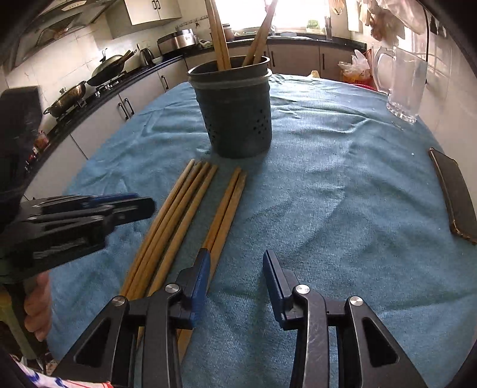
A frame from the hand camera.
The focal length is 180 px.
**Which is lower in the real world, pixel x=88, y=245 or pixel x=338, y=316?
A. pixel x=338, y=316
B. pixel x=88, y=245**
A

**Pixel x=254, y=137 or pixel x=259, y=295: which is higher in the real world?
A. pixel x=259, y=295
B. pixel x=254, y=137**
B

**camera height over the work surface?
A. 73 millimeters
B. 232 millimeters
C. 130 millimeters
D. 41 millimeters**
C

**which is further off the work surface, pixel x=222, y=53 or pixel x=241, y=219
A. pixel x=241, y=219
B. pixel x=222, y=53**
B

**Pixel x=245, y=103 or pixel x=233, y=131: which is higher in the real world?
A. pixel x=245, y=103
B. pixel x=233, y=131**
A

